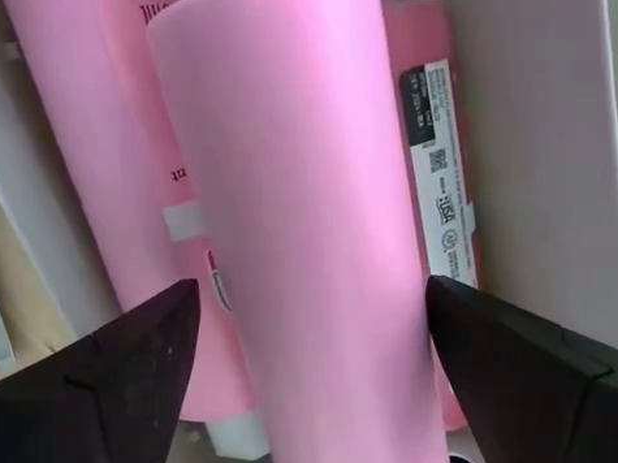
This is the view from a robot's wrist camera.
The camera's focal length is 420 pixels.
depth at the pink paint bottle at pixel (311, 193) (inches): 3
front-most of the spot at pixel (247, 383), the spot at pixel (96, 124): spot at pixel (96, 124)
the spot at pixel (383, 151) depth (inches): 4
the spot at pixel (70, 330) depth value (inches): 4
camera depth of the spot at pixel (398, 419) (inches): 4
the spot at pixel (588, 293) camera distance (inches): 5
